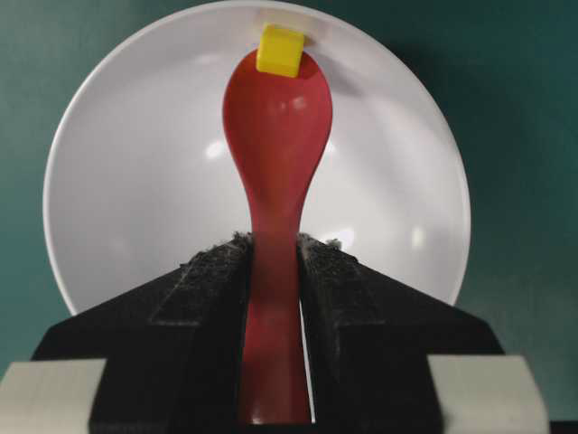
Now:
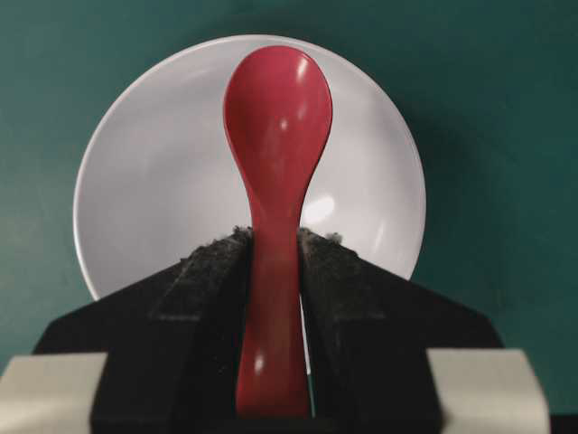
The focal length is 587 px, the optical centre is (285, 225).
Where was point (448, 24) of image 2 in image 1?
out of view
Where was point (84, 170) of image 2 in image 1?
[55, 177]
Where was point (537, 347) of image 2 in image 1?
[563, 352]
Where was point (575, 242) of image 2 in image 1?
out of view
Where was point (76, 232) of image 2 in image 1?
[54, 253]
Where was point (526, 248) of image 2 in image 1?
[572, 248]
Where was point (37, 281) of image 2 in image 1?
[23, 243]
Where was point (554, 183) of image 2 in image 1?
out of view
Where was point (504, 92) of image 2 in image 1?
out of view
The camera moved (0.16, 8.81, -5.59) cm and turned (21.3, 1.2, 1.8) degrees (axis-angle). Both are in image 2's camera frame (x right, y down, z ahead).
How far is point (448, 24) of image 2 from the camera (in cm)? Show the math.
Same point in image 1: out of view, so can't triangulate
Depth by eye: about 31.7 cm
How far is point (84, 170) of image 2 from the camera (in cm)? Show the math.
Same point in image 1: (55, 177)
Lens distortion: small
With the camera's turn undone = (55, 177) rotated by (-21.3, -1.2, -1.8) degrees = (32, 409)
Parallax in y = 409 - 170 = 239 px
Pixels from centre = 409 - 225 = 184 px
Depth = (focal length * move down - pixels from centre * move ahead) / parallax = (587 * 8.81 - 184 * (-5.59)) / 239 = (5171.47 - (-1028.56)) / 239 = 6200.03 / 239 = 25.9 cm
